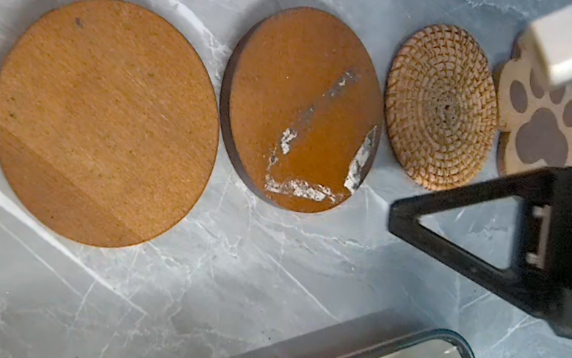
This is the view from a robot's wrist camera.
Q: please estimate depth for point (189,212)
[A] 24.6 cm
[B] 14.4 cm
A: A
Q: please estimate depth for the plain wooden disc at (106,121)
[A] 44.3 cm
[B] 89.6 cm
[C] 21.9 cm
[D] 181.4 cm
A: C
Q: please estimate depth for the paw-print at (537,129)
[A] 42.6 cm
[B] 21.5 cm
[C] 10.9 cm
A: A
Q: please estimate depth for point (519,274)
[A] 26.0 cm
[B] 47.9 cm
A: A
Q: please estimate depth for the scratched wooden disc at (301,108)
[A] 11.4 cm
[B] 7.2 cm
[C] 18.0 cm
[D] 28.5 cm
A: D
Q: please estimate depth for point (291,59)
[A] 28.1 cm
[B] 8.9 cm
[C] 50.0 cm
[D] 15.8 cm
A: A
